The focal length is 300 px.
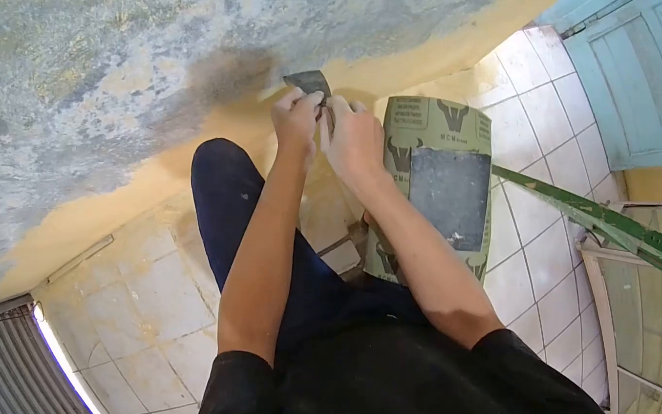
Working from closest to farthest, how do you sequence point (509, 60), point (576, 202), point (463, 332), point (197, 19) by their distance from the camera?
point (197, 19) → point (463, 332) → point (576, 202) → point (509, 60)

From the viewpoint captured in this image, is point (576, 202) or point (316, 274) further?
point (576, 202)

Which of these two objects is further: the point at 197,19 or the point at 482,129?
the point at 482,129

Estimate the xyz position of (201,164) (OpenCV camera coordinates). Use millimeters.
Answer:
(-191, -62, 411)

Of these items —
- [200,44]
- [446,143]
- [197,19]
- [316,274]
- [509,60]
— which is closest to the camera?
[197,19]

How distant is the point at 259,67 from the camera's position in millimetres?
432

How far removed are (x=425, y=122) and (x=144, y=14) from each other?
1.188ft

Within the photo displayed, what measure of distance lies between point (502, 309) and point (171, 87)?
54.98 inches

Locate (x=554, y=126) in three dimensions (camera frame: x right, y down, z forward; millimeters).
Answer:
(1075, -383, 1112)

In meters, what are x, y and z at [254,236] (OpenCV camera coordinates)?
(-0.095, 0.036, 0.365)

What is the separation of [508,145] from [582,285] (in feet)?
2.948

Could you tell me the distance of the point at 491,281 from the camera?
1115 millimetres

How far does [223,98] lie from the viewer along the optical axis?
1.562 feet

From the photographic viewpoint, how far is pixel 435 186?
39.6 centimetres

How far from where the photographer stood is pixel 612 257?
917 mm

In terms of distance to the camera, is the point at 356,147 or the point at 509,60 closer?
the point at 356,147

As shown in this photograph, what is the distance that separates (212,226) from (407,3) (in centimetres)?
46.5

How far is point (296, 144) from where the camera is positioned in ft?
1.321

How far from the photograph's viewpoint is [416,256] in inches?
14.73

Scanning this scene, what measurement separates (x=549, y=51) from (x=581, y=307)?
1389 mm

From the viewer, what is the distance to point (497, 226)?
108.5cm

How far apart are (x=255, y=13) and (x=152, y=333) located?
1.173m

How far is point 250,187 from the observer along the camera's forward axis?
15.78 inches
